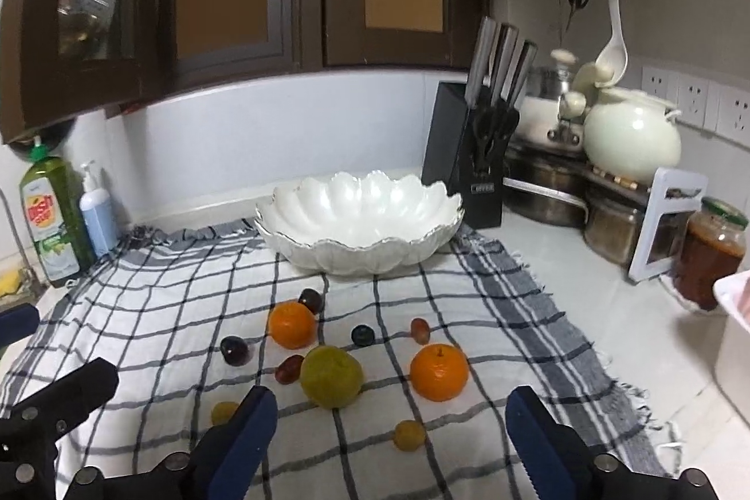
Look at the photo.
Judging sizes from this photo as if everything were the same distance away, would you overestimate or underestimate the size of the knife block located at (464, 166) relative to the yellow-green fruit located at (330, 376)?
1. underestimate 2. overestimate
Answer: 1. underestimate
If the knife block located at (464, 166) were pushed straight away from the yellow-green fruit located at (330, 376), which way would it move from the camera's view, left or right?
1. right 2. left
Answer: 1. right
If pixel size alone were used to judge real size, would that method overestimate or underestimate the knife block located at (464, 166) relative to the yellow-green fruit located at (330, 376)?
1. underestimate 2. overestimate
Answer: 1. underestimate
